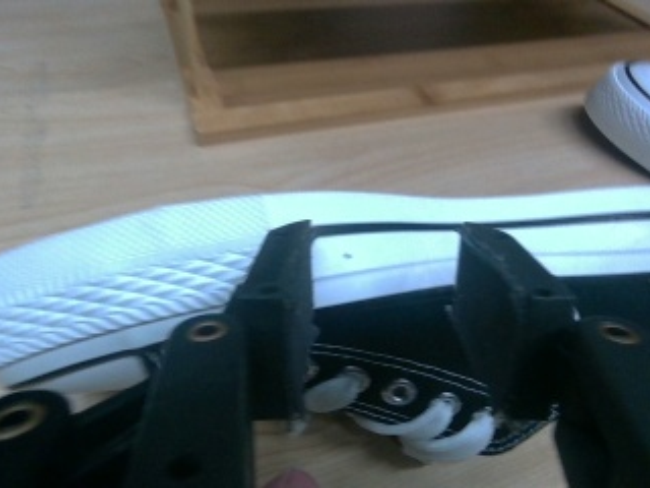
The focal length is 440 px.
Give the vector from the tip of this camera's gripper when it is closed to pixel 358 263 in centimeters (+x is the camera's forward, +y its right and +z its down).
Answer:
(0.5, -0.6, -0.1)

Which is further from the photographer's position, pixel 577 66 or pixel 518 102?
pixel 577 66

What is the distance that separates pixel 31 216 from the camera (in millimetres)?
220

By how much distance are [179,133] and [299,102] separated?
7.6 cm

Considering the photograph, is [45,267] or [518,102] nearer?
[45,267]

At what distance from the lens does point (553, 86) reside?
0.32 m

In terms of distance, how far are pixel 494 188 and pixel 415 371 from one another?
0.554 feet

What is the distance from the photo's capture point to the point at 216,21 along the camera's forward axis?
360mm

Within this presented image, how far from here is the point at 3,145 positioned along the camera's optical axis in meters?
0.25

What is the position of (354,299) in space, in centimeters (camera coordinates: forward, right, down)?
(11.4, 0.8, 1.4)

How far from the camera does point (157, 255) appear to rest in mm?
129

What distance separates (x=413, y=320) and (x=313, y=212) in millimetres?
41

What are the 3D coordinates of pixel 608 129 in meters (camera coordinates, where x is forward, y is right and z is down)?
(0.271, 0.181, -0.073)

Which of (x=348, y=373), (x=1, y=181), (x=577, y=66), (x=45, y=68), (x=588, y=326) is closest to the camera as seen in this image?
(x=588, y=326)

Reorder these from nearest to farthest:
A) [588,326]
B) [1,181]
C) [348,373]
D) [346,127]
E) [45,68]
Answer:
1. [588,326]
2. [348,373]
3. [1,181]
4. [346,127]
5. [45,68]

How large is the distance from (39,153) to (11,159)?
14 millimetres

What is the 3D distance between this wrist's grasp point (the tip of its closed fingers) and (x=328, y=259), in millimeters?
15

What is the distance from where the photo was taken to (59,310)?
0.12m

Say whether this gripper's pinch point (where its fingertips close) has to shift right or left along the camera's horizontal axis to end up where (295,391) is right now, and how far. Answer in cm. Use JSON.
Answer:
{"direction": "left", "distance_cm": 2.0}

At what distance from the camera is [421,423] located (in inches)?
4.69

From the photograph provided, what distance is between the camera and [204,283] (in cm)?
11.2

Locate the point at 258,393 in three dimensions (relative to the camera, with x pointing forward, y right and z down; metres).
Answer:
(0.075, -0.011, 0.025)

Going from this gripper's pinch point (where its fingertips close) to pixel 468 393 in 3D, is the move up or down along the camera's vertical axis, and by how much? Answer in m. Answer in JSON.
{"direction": "down", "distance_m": 0.034}

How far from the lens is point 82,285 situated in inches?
4.96

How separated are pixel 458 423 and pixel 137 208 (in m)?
0.18

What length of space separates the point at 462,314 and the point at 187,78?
0.852 feet
